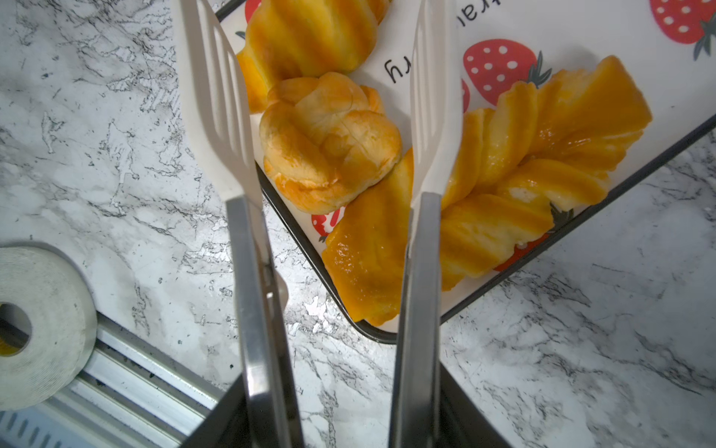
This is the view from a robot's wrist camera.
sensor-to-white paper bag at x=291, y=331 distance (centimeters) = White paper bag not visible
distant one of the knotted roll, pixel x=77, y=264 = pixel x=77, y=264
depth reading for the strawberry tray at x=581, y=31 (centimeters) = 19
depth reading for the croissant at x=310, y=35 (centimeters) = 15
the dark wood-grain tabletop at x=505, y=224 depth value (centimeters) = Not in the image
